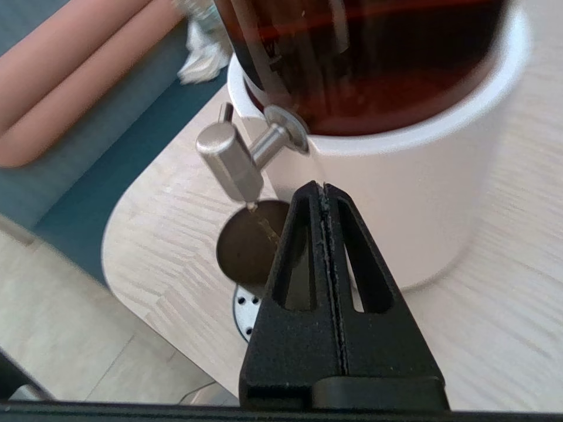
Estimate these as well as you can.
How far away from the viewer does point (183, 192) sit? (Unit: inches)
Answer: around 22.3 inches
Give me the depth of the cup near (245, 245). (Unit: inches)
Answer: around 11.7 inches
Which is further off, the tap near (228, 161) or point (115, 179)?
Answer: point (115, 179)
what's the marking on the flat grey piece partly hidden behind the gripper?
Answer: It has small dark round holes in it.
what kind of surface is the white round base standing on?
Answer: light wood-grain tabletop
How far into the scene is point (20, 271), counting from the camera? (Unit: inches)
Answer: around 68.4 inches
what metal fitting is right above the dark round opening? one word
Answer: tap
